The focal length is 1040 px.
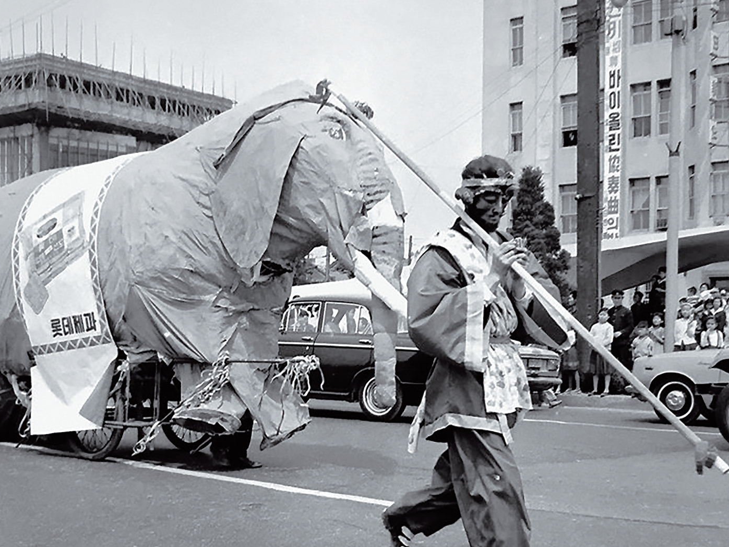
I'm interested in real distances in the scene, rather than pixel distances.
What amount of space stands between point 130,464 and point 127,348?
39.6 inches

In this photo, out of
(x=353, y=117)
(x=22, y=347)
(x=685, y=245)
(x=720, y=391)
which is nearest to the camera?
(x=353, y=117)

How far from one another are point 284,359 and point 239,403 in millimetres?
556

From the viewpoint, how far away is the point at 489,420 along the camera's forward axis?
15.2ft

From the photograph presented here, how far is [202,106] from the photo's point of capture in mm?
75702

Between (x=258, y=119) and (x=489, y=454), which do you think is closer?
(x=489, y=454)

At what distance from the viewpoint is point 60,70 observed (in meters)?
67.9

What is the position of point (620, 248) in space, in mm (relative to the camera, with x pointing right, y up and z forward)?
(5073, 502, 20760)

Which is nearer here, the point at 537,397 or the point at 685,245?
the point at 537,397

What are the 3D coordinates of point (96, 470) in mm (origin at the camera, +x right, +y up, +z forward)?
(-2171, -1594, 8409)

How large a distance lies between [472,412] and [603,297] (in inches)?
691

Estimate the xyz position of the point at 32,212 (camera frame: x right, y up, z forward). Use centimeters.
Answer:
(-297, 55, 933)

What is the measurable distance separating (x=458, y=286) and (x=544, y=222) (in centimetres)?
2295

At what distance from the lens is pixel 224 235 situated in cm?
807

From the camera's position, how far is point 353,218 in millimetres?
7781

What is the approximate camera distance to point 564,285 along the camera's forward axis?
25.8m

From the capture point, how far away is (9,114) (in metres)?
68.4

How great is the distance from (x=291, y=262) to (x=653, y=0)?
85.4 feet

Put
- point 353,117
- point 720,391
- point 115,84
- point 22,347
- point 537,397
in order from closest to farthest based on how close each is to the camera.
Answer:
point 353,117
point 22,347
point 720,391
point 537,397
point 115,84

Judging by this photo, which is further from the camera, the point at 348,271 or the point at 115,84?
the point at 115,84

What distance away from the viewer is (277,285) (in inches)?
338

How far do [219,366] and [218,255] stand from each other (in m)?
0.87

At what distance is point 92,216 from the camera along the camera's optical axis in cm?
871
